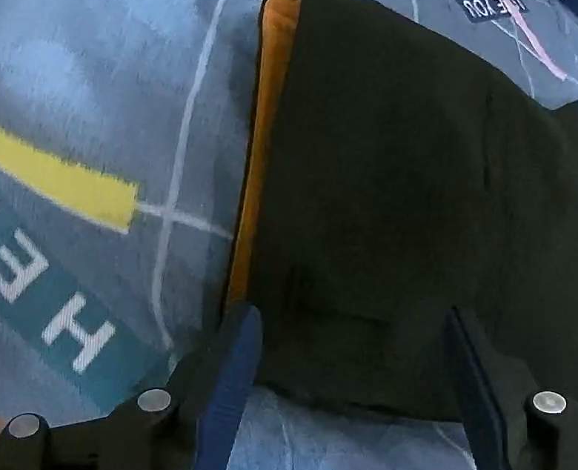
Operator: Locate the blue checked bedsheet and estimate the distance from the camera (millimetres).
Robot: (53,4), 150 mm
